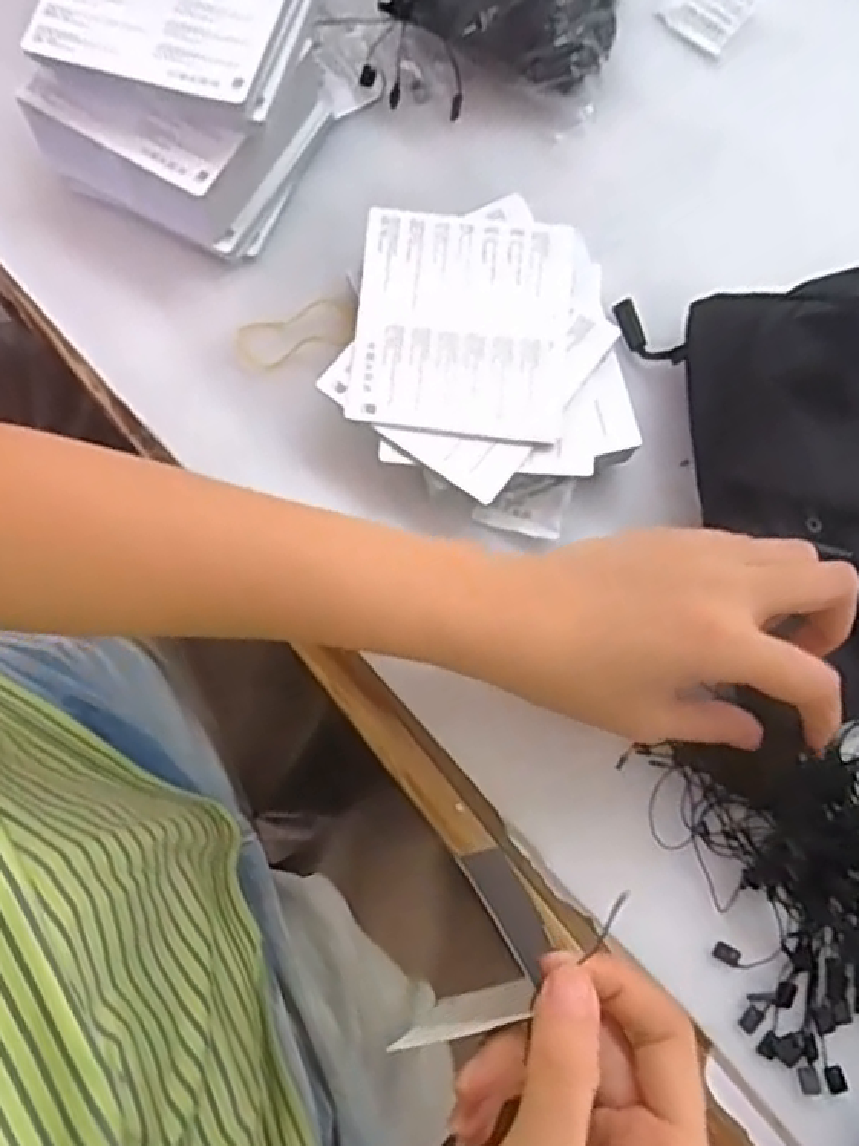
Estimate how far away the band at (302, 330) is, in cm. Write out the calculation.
Endpoints: (234, 345), (353, 325)
True size ≈ 5.5 cm
Apparent size = √((353 − 234)² + (345 − 325)²) = 121 px
Focal length ≈ 960 px
Depth = focal length × true size / apparent size = 960 × 5.5 / 121 = 43.6 cm
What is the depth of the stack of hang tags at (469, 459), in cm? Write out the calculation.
Endpoints: (580, 239), (380, 460)
True size ≈ 13.1 cm
Apparent size = √((580 − 380)² + (460 − 239)²) = 298 px
Depth = focal length × true size / apparent size = 960 × 13.1 / 298 = 42.2 cm
